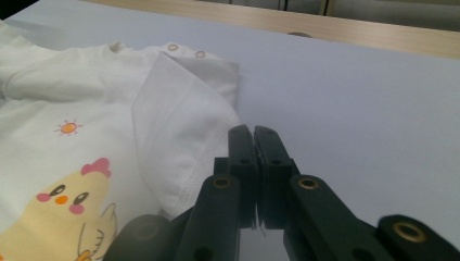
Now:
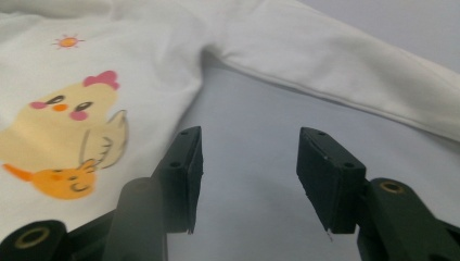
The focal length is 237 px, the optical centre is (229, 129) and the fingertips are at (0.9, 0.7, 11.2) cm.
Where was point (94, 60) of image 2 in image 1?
[90, 146]
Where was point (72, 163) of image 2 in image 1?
[71, 255]
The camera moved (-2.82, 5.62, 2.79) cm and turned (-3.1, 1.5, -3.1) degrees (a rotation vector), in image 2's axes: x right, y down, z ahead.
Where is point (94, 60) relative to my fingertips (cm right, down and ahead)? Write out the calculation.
Same point in image 1: (90, 146)
Lens distortion: small
Corrected for the turn = (90, 146) rotated by (3.1, -1.5, 3.1) degrees = (81, 126)
Disparity in y = 126 - 60 = 66 px
Pixels from centre = 126 - 129 = -3 px
Depth = (focal length * move down - pixels from centre * move ahead) / disparity = (237 * 5.62 - (-3) * 2.79) / 66 = (1331.94 - (-8.37)) / 66 = 1340.31 / 66 = 20.3 cm
Right of the camera ≈ -11.7 cm
Down from the camera ≈ -6.0 cm
Offset = (right, down, depth) - fingertips = (-11.7, -6.0, 20.3) - (0.9, 0.7, 11.2) = (-12.6, -6.7, 9.1) cm
Between the fingers? no
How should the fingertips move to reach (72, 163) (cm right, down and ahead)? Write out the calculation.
Same point in image 1: (71, 255)
Lens distortion: small
Corrected for the turn = (71, 255) rotated by (3.1, -1.5, 3.1) degrees = (60, 232)
Disparity in y = 232 - 163 = 69 px
Pixels from centre = 232 - 129 = 103 px
Depth = (focal length * move down - pixels from centre * move ahead) / disparity = (237 * 5.62 - 103 * 2.79) / 69 = (1331.94 - 287.37) / 69 = 1044.57 / 69 = 15.1 cm
Right of the camera ≈ -10.2 cm
Down from the camera ≈ 2.2 cm
Offset = (right, down, depth) - fingertips = (-10.2, 2.2, 15.1) - (0.9, 0.7, 11.2) = (-11.1, 1.5, 3.9) cm
Between the fingers? no
